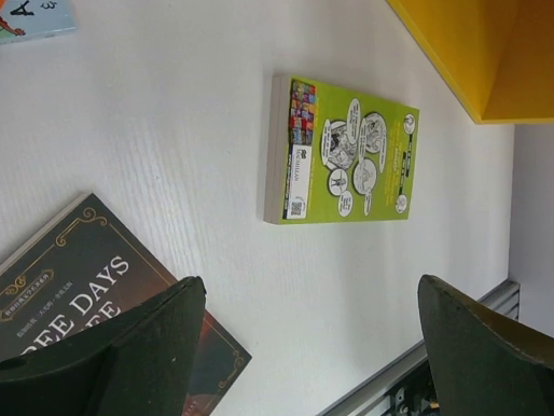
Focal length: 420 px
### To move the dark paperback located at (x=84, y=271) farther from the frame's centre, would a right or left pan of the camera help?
right

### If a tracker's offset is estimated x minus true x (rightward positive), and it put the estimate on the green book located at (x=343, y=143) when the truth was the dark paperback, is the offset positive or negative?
positive

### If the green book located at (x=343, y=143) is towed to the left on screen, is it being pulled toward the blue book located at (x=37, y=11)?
yes

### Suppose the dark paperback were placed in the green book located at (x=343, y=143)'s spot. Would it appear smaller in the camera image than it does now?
yes

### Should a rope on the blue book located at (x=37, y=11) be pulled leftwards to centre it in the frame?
no

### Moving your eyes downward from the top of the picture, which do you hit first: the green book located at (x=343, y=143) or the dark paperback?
the green book

